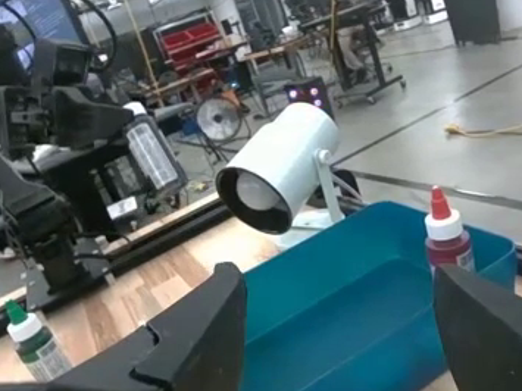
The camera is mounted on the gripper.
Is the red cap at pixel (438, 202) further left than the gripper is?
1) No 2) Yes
1) No
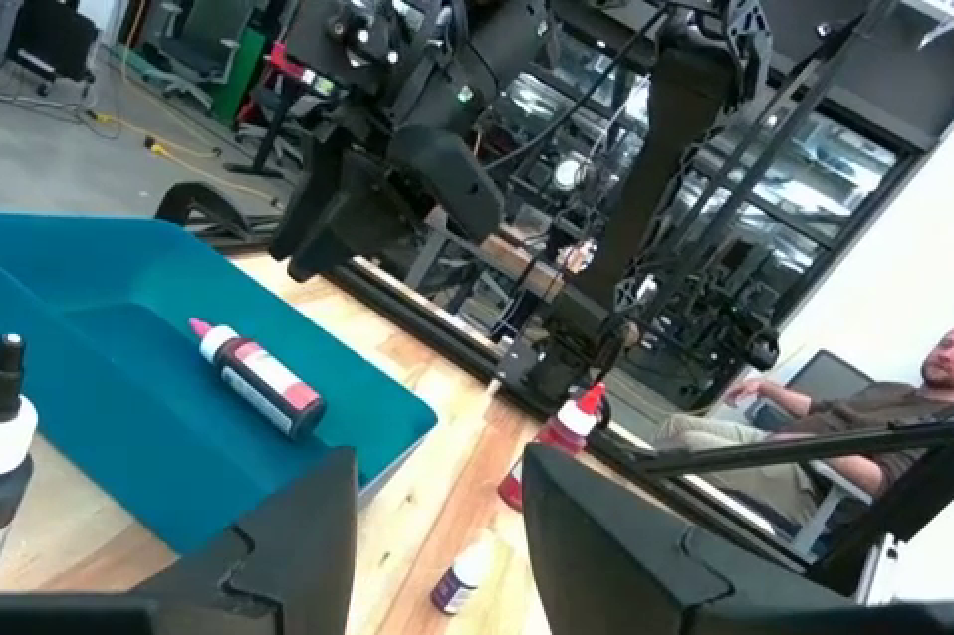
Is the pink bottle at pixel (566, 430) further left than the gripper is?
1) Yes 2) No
2) No
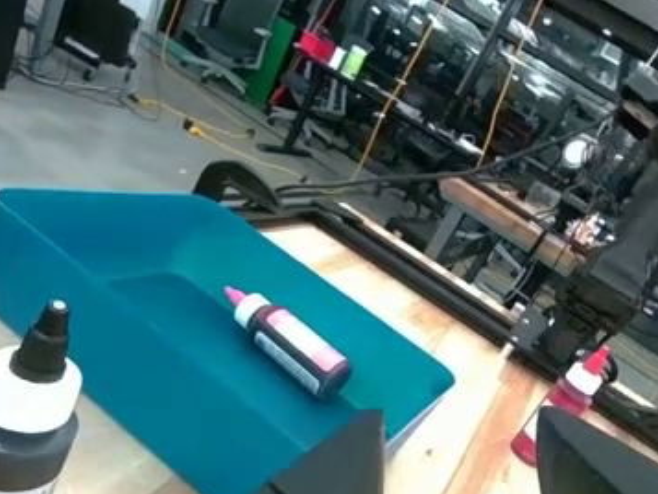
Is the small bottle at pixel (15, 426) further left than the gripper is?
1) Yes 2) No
1) Yes
